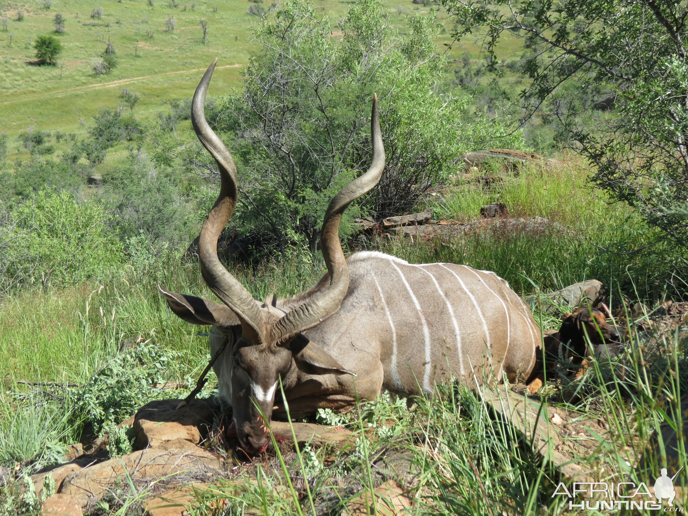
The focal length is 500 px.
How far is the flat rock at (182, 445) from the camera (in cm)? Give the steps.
Edges: (153, 448), (203, 449)
Real span: about 29.4 cm
Apparent span = sqrt((203 - 153)^2 + (449 - 448)^2) = 50 px
Depth = focal length * real span / apparent span = 500 * 29.4 / 50 = 294.0 cm
